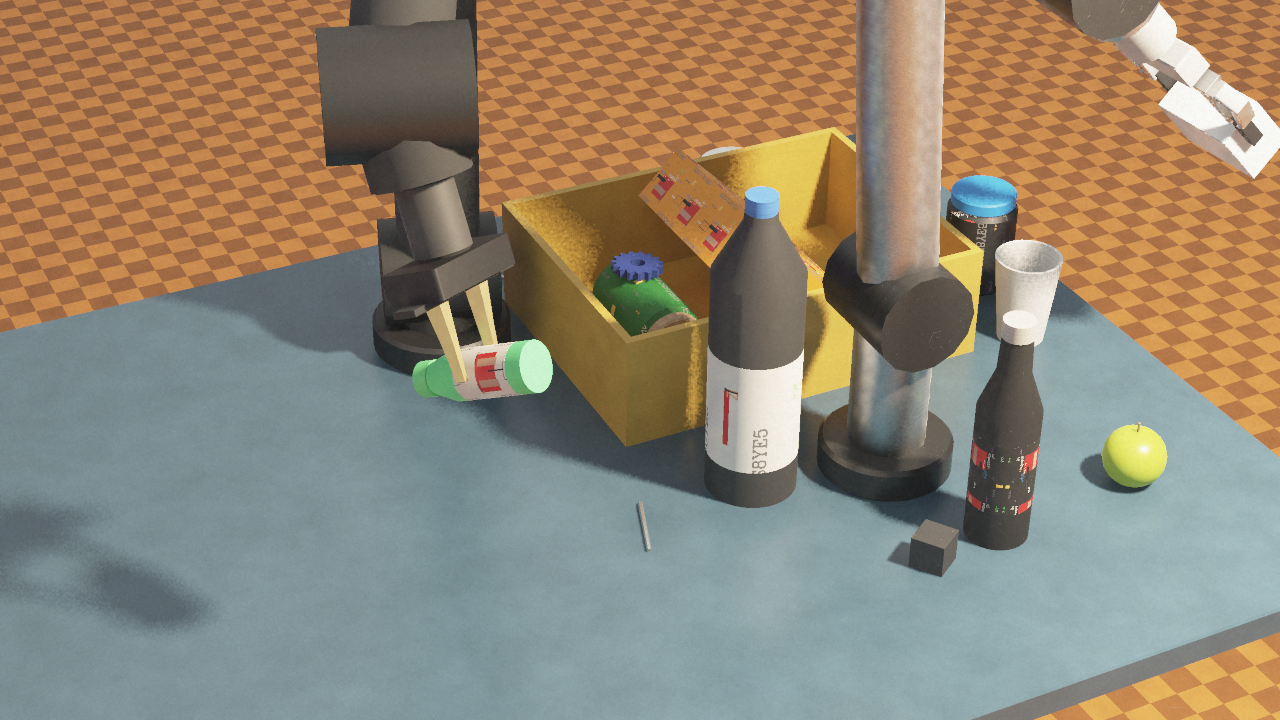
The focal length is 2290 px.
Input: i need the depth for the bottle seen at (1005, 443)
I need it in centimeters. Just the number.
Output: 203
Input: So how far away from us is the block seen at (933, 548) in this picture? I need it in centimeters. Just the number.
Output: 205
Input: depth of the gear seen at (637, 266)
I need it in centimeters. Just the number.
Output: 235
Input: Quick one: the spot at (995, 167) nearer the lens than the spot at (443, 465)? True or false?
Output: False.
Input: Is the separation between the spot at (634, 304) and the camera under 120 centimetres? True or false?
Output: False.
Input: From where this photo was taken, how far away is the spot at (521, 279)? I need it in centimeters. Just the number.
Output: 238
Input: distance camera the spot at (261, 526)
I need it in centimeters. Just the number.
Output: 211
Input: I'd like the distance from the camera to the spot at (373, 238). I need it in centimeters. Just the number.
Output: 389
